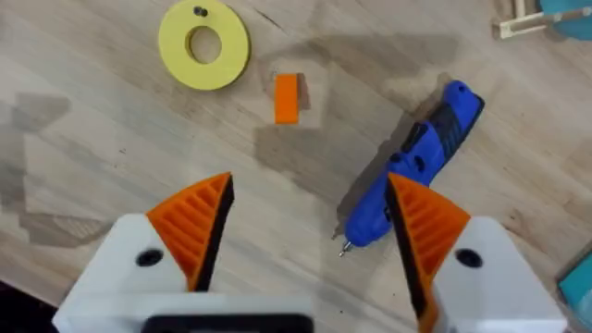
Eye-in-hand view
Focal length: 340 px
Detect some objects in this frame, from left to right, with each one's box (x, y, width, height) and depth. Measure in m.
yellow ring: [158, 0, 92, 90], 0.331 m
orange block: [275, 74, 24, 50], 0.293 m
blue electric screwdriver: [339, 80, 146, 176], 0.345 m
beige plastic part: [498, 0, 94, 39], 0.331 m

